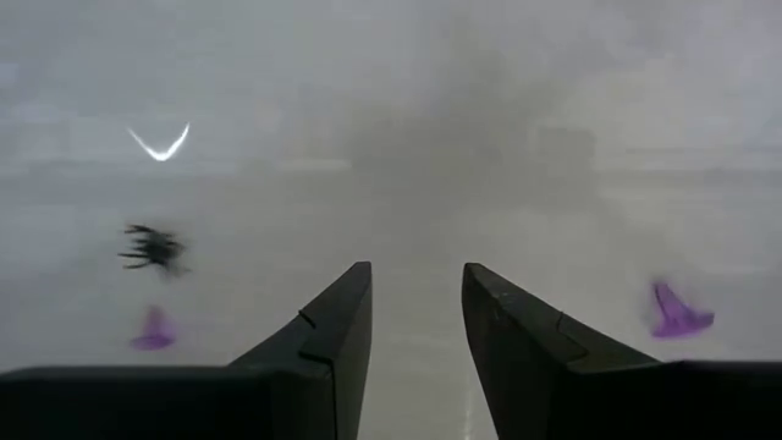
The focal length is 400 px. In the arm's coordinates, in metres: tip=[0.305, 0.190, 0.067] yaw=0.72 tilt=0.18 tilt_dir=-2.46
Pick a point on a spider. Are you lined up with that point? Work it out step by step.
Spider: at (154, 248)
Where the gripper would land: (443, 208)
Error right in the image ~ -0.147 m
Error up in the image ~ -0.031 m
Image right, in the arm's axes = (cos(yaw), sin(yaw)) = (cos(0.72), sin(0.72)) = (0.752, 0.659)
Image up, in the arm's axes = (-sin(yaw), cos(yaw)) = (-0.659, 0.752)
Move = error right * image right + error up * image up = -0.147 * (0.752, 0.659) + (-0.031) * (-0.659, 0.752) = (-0.090, -0.120) m
Target = tip + move = (0.305, 0.190) + (-0.090, -0.120) = (0.215, 0.070) m
Distance to move = sqrt((-0.090)**2 + (-0.120)**2) = 0.150 m
Lined up (within 0.02 m)? 0.150 >= 0.02, so no
